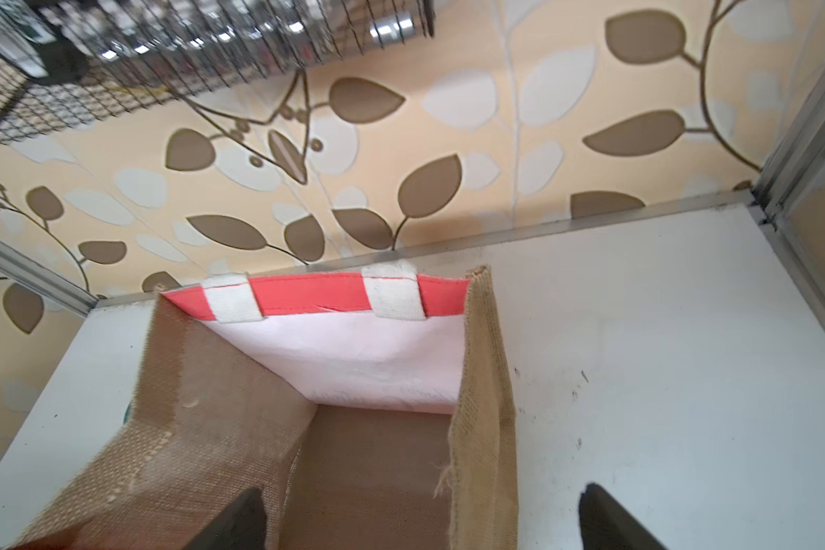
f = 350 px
How much does the wrist need to advance for the fingertips to be even with the canvas bag near (289, 365)? No need to be exact.
Answer: roughly 20 centimeters
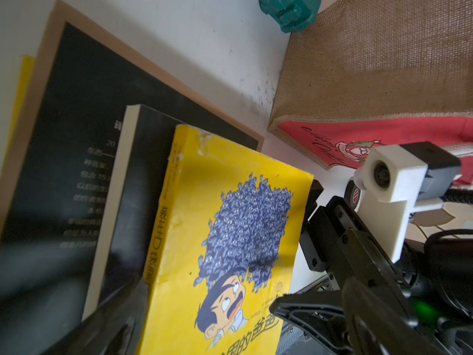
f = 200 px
How much does the wrist need to advance for the fingertips to be even with the yellow book near (229, 219)? No need to be exact.
Answer: roughly 4 centimeters
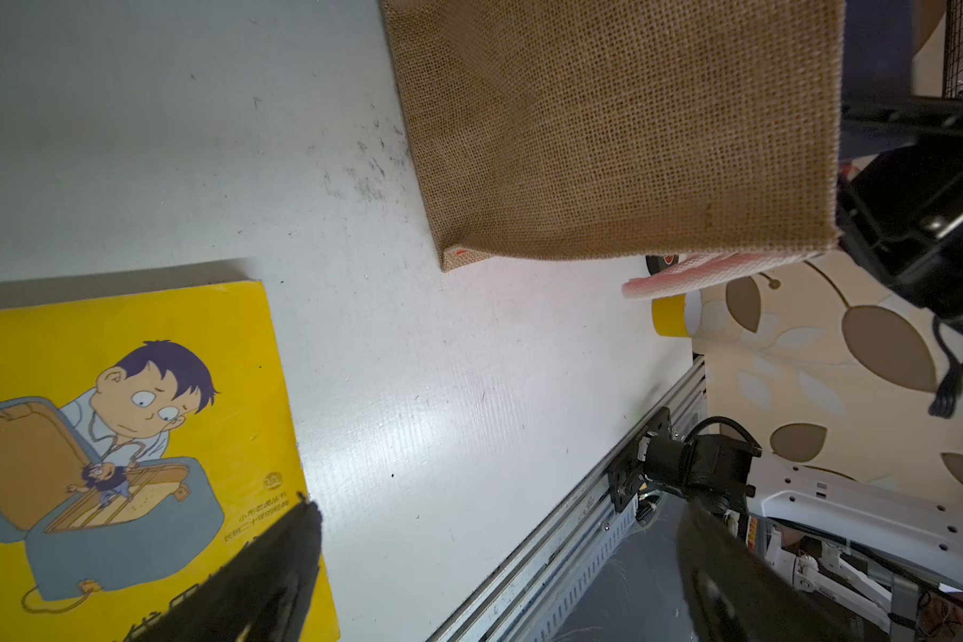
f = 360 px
How much does the wrist need to advance for the fingertips to be even with the book near (145, 471)? No need to be exact.
Answer: roughly 6 centimeters
